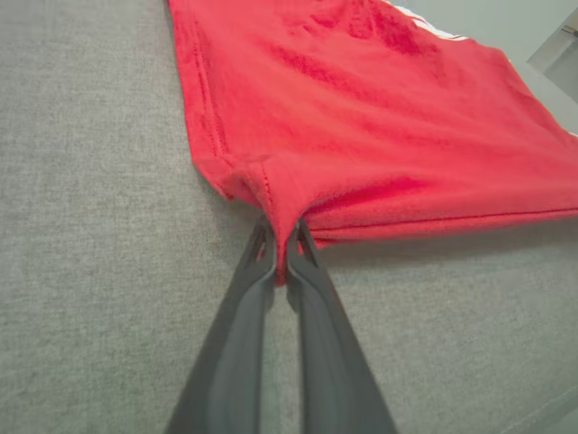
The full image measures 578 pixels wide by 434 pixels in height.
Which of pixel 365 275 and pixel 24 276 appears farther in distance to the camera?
pixel 365 275

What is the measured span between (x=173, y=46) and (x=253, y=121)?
88 millimetres

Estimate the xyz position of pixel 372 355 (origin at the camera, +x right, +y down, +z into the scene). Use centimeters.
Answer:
(3.8, 6.4, 13.9)

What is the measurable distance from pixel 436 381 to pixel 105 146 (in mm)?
197

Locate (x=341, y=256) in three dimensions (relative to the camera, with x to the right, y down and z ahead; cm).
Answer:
(2.7, 2.0, 15.4)

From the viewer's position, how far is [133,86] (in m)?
0.162

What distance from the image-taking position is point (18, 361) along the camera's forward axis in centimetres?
9.4

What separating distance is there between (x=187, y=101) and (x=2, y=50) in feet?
0.347

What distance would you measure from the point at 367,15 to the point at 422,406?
31.2cm

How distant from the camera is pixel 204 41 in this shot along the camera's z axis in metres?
0.183

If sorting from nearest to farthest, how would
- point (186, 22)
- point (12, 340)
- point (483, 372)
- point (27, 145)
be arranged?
1. point (12, 340)
2. point (27, 145)
3. point (483, 372)
4. point (186, 22)

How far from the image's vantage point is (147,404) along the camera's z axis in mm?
104

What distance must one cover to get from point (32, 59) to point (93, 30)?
1.80 inches

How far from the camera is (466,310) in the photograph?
0.553ft

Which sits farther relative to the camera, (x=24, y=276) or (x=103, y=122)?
(x=103, y=122)

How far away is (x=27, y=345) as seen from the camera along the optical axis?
3.82 inches

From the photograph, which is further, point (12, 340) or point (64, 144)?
point (64, 144)

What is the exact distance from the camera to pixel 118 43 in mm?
176

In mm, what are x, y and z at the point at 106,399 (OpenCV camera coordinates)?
(-65, 65, 100)

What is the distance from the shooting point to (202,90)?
0.565 feet

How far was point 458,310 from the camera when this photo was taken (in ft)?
0.546

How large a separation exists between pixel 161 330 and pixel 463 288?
6.35 inches

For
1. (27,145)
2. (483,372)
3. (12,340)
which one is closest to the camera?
(12,340)
